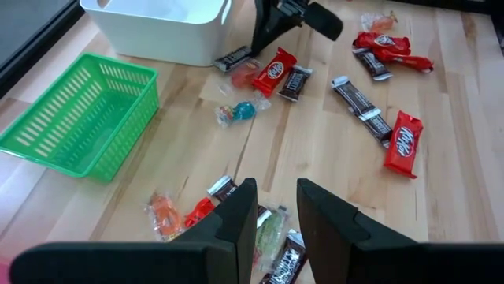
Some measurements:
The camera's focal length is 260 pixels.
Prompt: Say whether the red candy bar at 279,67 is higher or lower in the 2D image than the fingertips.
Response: Higher.

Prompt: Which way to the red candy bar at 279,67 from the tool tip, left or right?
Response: Right.

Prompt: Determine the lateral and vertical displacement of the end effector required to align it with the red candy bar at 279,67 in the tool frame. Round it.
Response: Right 0.03 m; up 0.03 m.

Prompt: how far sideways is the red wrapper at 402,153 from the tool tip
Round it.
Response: Right 0.17 m.

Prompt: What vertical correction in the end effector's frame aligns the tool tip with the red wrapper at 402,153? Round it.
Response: Down 0.06 m.

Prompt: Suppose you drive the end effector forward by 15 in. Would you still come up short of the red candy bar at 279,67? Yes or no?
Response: No.

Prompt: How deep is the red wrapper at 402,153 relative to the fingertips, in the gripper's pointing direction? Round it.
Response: About 0.19 m.

